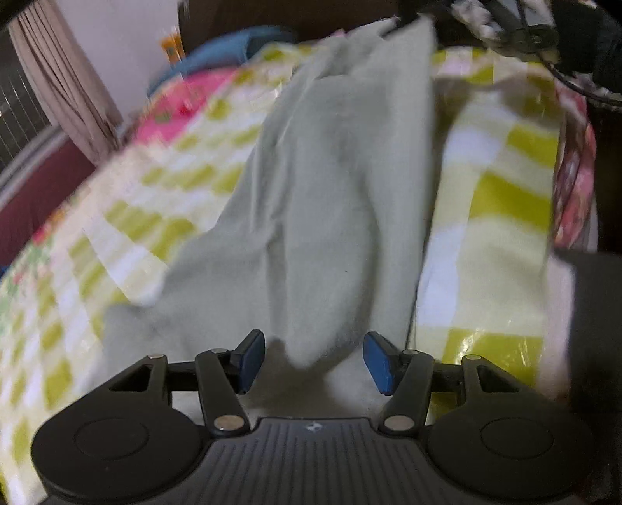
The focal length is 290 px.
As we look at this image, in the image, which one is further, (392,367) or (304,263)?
(304,263)

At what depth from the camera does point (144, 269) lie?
11.00 inches

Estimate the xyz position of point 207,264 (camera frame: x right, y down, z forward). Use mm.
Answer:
(-81, -4, 211)

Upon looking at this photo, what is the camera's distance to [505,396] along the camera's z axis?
62 mm

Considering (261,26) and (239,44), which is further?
(261,26)

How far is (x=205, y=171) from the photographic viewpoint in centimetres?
41.7

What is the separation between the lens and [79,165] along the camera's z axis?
1421 millimetres

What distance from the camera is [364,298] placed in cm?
16.2

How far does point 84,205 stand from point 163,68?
1837mm

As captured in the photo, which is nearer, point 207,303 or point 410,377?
point 410,377

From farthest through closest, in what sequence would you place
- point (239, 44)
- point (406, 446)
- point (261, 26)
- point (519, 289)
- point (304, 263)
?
1. point (261, 26)
2. point (239, 44)
3. point (304, 263)
4. point (519, 289)
5. point (406, 446)

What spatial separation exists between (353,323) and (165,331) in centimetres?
13.2

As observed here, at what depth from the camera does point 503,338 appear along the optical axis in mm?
99

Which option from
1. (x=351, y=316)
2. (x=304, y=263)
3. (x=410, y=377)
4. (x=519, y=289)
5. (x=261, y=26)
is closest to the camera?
(x=410, y=377)

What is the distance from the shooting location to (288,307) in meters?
0.174

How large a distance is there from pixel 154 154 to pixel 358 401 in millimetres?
745

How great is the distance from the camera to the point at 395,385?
0.322 feet

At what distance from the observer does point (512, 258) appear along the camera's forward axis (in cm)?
11.4

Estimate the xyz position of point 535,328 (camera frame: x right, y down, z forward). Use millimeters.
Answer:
(90, 24, 91)

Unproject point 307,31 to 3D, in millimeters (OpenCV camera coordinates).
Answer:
(-22, -740, 680)

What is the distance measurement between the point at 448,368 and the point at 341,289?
8.4cm

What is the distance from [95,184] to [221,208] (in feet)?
2.500

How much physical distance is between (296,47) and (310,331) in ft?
2.557
